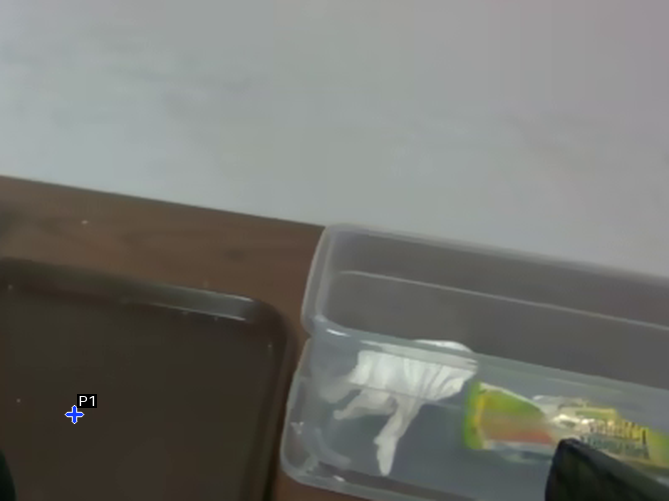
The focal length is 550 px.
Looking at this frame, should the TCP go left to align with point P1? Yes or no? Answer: yes
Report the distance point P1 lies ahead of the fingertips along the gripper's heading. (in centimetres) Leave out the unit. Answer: 19.7
